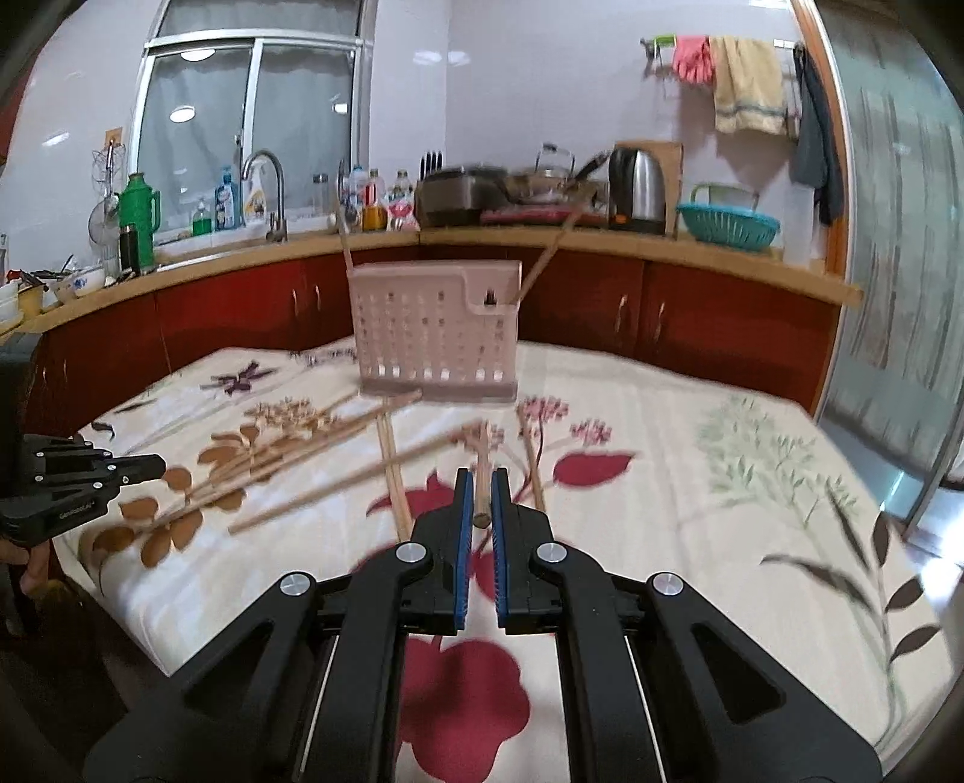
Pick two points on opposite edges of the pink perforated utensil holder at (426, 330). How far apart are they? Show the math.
True span: about 14.9 cm
Edge pixels: (434, 262), (434, 400)
Span in pixels = 400 - 262 = 138 px
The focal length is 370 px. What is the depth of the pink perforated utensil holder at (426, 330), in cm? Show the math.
Distance = focal length * true span / span in pixels = 370 * 14.9 / 138 = 39.9 cm
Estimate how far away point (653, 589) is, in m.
0.064
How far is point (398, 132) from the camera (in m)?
1.427
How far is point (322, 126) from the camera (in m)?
1.318
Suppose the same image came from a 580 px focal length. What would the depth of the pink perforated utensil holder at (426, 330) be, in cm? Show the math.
Distance = focal length * true span / span in pixels = 580 * 14.9 / 138 = 62.6 cm
